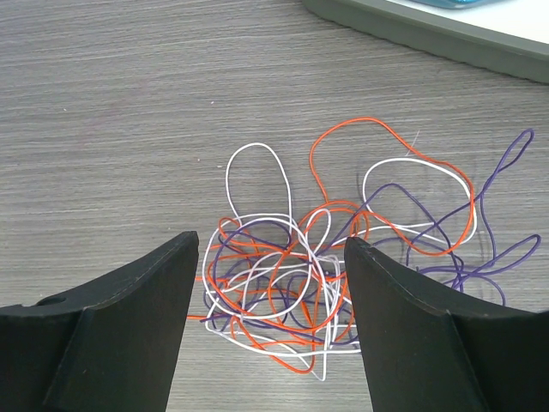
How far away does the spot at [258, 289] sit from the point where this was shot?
11.7 in

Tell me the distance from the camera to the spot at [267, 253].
11.7 in

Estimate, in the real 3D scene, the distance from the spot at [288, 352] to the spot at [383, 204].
6.0 in

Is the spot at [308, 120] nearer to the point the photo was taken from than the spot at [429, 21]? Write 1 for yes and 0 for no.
0

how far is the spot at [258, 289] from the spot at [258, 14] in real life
10.5 in

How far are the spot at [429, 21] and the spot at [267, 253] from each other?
8.8 in

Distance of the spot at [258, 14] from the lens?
13.0 in

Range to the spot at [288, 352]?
11.4 in

